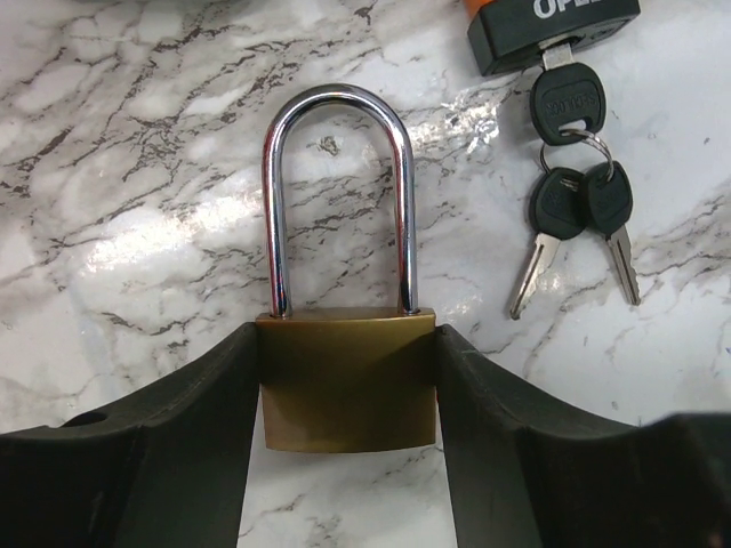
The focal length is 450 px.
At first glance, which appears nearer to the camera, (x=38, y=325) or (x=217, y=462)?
(x=217, y=462)

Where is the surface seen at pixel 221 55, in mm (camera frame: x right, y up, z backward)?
(-46, 70, -139)

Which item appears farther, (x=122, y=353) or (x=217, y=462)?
(x=122, y=353)

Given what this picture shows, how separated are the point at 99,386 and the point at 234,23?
12.7cm

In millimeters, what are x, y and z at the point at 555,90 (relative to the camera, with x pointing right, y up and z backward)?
(56, 57, -134)

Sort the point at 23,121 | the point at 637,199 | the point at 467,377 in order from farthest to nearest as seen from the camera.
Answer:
the point at 637,199 → the point at 23,121 → the point at 467,377

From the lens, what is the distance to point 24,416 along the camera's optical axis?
15.0 centimetres

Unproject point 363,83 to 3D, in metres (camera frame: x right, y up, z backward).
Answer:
(-0.002, 0.063, -0.144)

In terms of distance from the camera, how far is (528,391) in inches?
3.53

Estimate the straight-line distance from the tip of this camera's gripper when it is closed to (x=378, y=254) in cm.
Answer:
2.9

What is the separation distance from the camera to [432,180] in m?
0.151

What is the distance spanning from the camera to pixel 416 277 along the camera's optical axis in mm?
143

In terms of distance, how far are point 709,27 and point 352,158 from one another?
130 mm

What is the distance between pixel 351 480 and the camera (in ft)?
0.539

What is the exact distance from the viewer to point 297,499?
0.164 metres

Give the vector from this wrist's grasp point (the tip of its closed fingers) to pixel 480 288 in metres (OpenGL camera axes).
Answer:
(0.046, 0.016, -0.009)

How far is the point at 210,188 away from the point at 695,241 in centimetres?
17.3

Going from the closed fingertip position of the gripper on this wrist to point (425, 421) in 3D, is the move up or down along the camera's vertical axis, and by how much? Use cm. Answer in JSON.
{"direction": "down", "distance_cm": 2.7}

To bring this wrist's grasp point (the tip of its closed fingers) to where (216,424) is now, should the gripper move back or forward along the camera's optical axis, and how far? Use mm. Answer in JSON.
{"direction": "back", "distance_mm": 51}

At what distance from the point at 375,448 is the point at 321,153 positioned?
0.318 feet

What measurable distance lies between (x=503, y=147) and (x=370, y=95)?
4.9 centimetres

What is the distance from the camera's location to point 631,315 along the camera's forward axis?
0.540 ft

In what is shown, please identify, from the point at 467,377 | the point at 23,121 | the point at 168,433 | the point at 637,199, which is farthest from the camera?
the point at 637,199

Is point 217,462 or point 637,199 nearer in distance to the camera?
point 217,462

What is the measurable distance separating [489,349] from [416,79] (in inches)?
3.80

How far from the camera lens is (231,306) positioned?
0.495 ft

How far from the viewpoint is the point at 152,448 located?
0.069 metres
